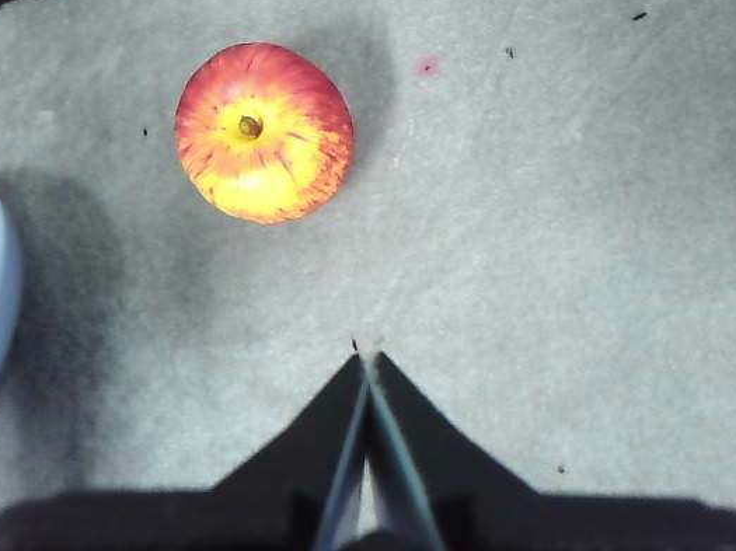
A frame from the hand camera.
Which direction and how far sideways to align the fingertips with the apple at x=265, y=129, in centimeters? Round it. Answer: 4 cm to the left.
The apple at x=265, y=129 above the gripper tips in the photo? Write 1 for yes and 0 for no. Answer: 1.
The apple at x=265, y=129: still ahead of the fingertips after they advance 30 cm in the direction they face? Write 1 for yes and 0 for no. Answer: 0
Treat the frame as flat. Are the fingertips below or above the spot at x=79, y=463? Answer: Above.
